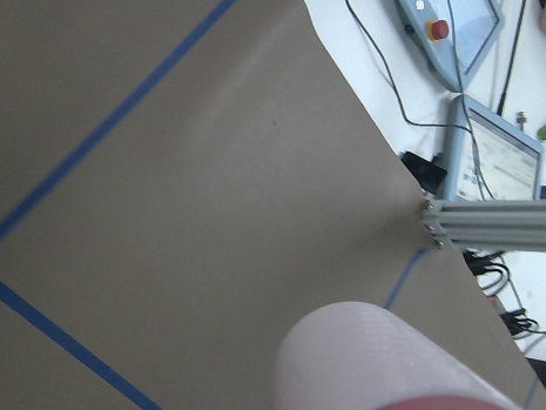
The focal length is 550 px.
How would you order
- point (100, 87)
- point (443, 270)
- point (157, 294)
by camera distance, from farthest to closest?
point (443, 270) > point (157, 294) > point (100, 87)

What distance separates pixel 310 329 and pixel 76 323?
268mm

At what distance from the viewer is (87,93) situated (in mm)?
425

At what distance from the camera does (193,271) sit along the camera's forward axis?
487mm

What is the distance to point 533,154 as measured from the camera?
3.495 ft

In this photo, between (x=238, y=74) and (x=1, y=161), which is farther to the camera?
(x=238, y=74)

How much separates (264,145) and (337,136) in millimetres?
105

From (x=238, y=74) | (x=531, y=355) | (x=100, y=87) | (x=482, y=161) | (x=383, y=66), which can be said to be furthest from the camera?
(x=531, y=355)

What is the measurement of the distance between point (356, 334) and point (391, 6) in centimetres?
75.1

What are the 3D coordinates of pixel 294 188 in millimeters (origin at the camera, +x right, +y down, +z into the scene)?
(22, -17, 567)

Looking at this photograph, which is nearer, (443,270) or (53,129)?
(53,129)

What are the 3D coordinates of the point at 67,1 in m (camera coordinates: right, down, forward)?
(-0.160, -0.159, 0.416)

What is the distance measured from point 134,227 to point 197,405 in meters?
0.173

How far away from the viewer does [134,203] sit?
0.450 meters

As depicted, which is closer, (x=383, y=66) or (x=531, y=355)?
(x=383, y=66)

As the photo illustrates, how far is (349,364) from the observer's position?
7.17 inches

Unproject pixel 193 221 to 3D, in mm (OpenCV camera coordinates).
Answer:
(-72, 15, 487)

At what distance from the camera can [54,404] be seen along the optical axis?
0.406 meters

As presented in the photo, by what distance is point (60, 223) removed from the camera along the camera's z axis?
0.410 meters

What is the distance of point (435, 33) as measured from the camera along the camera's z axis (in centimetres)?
84.7

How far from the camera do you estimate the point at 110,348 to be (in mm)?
435

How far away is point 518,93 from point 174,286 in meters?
0.892

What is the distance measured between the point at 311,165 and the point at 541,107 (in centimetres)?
79.1
